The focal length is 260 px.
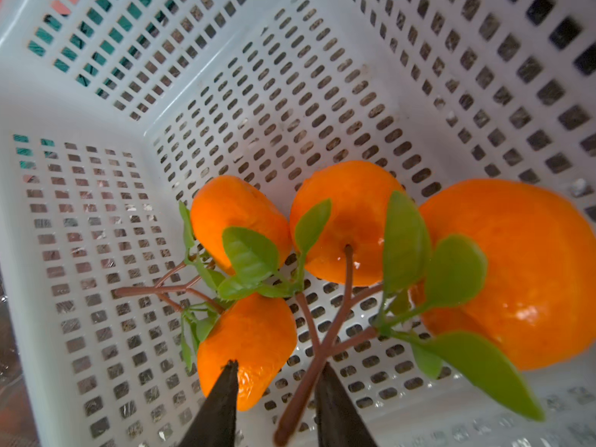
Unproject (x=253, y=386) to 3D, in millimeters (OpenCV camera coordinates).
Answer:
(-23, 77, 127)

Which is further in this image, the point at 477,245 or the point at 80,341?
the point at 80,341

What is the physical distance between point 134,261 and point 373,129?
0.188m

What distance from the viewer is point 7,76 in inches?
6.08

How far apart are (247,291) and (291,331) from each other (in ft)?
0.124

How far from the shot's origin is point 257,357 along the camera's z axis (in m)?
0.129

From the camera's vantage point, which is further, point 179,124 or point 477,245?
point 179,124

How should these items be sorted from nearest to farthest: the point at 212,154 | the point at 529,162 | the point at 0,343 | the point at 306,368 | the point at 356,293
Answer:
the point at 529,162, the point at 356,293, the point at 306,368, the point at 212,154, the point at 0,343

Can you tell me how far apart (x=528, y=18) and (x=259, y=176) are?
154 millimetres

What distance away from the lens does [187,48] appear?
0.647ft

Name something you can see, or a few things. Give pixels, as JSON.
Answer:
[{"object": "brown stem", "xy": [297, 404]}]

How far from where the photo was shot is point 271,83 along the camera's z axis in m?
0.206

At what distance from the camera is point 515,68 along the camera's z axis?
0.375 ft

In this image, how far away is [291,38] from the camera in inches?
7.86

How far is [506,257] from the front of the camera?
10.0cm

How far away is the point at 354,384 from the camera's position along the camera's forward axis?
17.5 centimetres

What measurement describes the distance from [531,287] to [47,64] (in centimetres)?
28.8

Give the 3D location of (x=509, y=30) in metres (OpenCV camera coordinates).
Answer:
(0.081, -0.070, 0.110)
